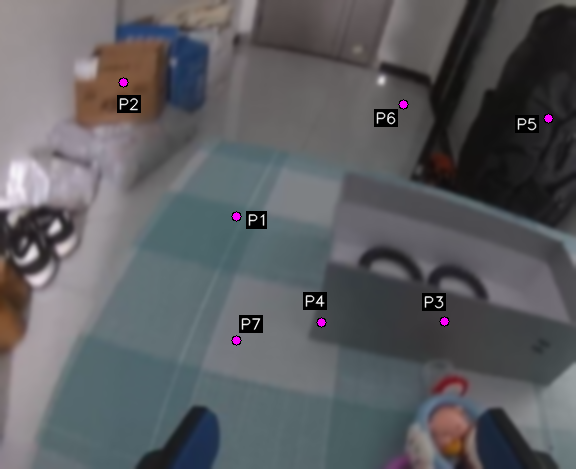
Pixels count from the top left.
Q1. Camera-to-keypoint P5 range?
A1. Close to 44.6 centimetres.

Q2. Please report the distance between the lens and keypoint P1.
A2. Maybe 29.8 centimetres.

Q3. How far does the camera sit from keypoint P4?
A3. Around 20.9 centimetres.

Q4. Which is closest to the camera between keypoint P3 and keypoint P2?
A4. Keypoint P3, I think.

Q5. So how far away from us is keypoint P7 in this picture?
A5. Depth: 21.2 centimetres.

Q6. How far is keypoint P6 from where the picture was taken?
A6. It's about 190.5 centimetres away.

